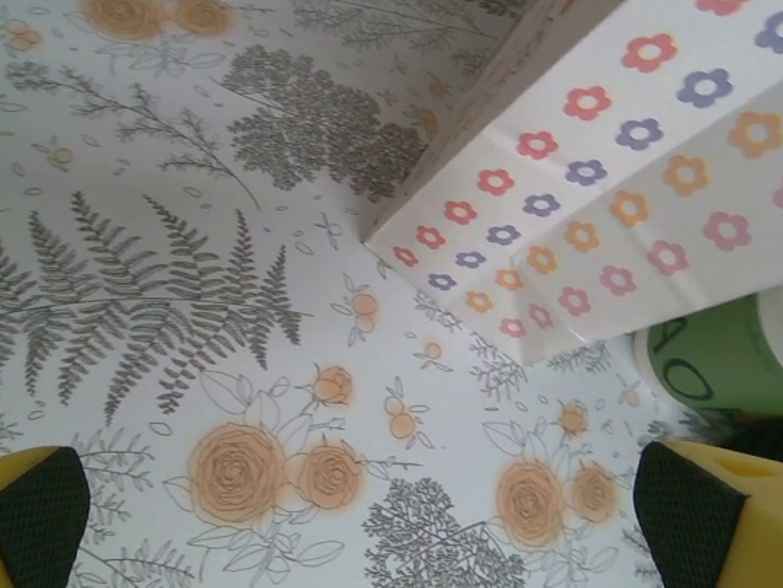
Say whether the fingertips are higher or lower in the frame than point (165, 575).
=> higher
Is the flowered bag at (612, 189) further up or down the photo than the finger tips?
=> up
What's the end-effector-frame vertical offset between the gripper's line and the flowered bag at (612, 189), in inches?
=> up 0.2 inches
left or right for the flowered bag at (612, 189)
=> right
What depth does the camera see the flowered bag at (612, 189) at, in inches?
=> 8.3 inches
